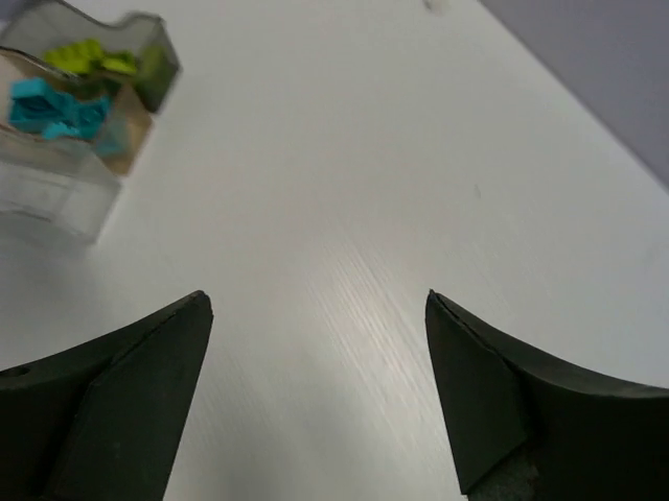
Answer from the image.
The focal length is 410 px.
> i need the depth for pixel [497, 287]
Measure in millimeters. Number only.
383
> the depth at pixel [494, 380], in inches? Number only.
3.5
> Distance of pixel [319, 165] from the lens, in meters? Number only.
0.432
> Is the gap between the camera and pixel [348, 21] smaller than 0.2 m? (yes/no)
no
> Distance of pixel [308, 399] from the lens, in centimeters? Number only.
35.3
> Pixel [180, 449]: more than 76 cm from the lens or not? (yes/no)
no
